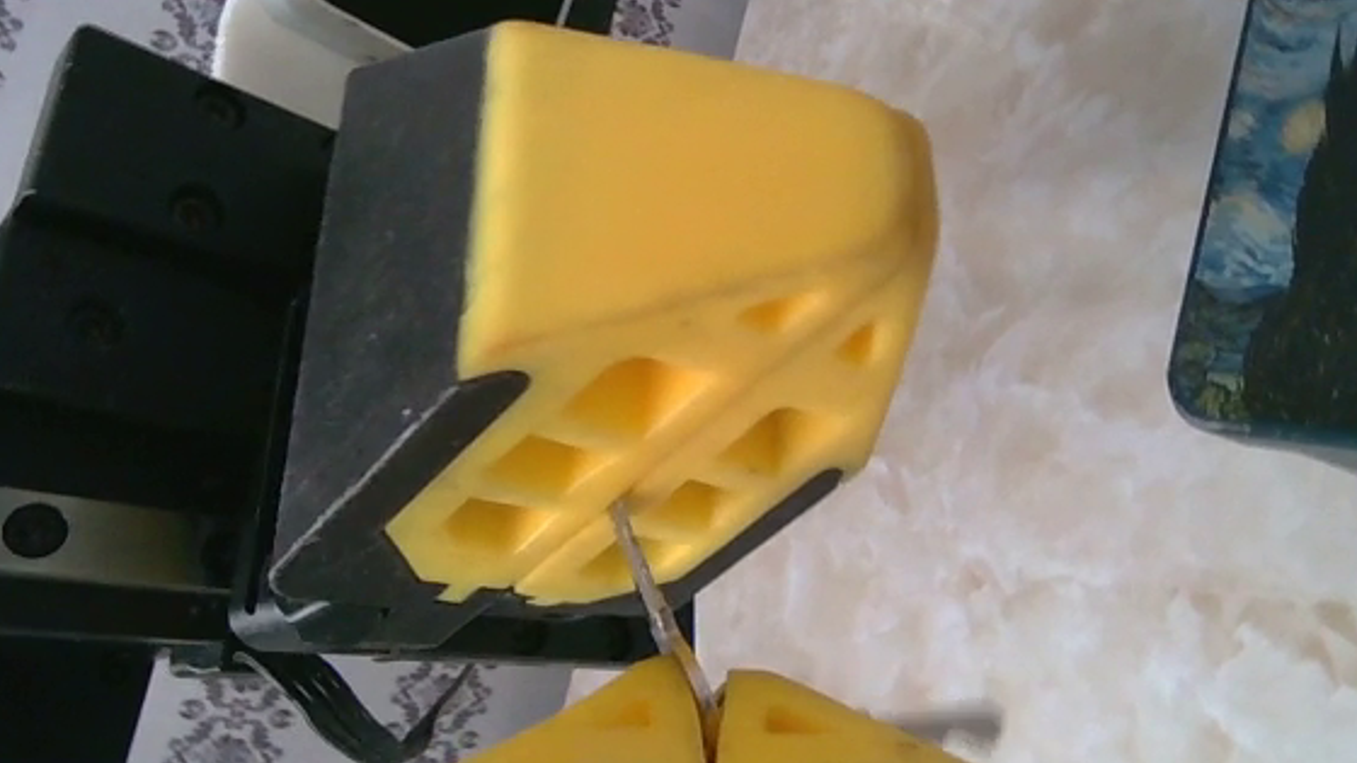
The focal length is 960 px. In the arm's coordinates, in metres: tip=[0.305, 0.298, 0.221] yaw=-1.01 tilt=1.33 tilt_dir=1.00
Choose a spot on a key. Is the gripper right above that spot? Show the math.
Key: at (662, 606)
Spot straight below the gripper: right of the picture
Gap right in the picture ≈ 0.001 m
Gap up in the picture ≈ 0.010 m
Picture right, in the arm's axes = (cos(yaw), sin(yaw)) = (cos(-1.01), sin(-1.01)) = (0.532, -0.847)
Picture up, in the arm's axes = (-sin(yaw), cos(yaw)) = (0.847, 0.532)
Move = gap right · picture right + gap up · picture up = 0.001 · (0.532, -0.847) + 0.010 · (0.847, 0.532) = (0.009, 0.004) m
New position = tip + move = (0.305, 0.298) + (0.009, 0.004) = (0.314, 0.302) m
Length of the move = √(0.009² + 0.004²) = 0.010 m
Lined up (within 0.02 m)? 0.010 < 0.02, so yes
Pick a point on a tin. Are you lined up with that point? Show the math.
Tin: at (1353, 207)
Spot straight below the gripper: right of the picture
Gap right in the picture ≈ 0.029 m, ignoring height (the point only appears left of the landing spot because of the viewpoint)
Gap up in the picture ≈ 0.110 m
Picture right, in the arm's axes = (cos(yaw), sin(yaw)) = (cos(-1.01), sin(-1.01)) = (0.532, -0.847)
Picture up, in the arm's axes = (-sin(yaw), cos(yaw)) = (0.847, 0.532)
Move = gap right · picture right + gap up · picture up = 0.029 · (0.532, -0.847) + 0.110 · (0.847, 0.532) = (0.109, 0.034) m
New position = tip + move = (0.305, 0.298) + (0.109, 0.034) = (0.414, 0.332) m
Length of the move = √(0.109² + 0.034²) = 0.114 m
Lined up (within 0.02 m)? 0.114 ≥ 0.02, so no
